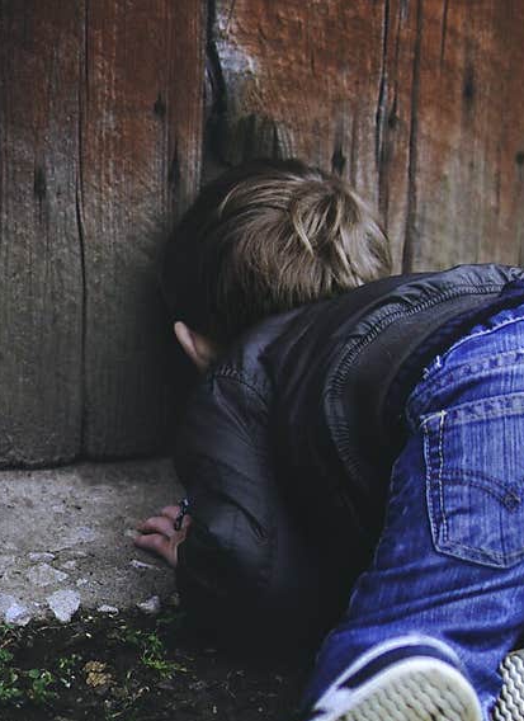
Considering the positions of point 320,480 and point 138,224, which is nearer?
point 320,480

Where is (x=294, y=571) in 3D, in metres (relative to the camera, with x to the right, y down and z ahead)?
(0.05, 0.34, 2.36)

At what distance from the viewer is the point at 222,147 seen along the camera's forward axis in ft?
9.63

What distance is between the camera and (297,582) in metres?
2.36

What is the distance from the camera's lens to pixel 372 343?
7.46 feet

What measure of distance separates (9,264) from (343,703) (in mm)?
1331

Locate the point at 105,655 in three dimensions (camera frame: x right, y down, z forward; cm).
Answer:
(-26, 49, 247)

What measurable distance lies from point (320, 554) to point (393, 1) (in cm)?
122

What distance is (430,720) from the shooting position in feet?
5.80

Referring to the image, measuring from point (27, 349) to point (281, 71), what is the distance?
748 millimetres

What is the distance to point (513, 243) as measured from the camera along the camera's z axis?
3.25 m

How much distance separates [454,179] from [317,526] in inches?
42.0

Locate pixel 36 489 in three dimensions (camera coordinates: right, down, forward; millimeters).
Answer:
(-439, 251, 2891)

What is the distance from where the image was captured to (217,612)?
243 centimetres

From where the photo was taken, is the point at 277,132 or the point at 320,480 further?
the point at 277,132

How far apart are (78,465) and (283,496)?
74 cm

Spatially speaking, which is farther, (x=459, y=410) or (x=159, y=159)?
(x=159, y=159)

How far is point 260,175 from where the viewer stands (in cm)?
275

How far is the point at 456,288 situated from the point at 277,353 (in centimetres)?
32

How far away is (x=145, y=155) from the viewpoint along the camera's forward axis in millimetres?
2867

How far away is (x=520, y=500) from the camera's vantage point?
1991 millimetres
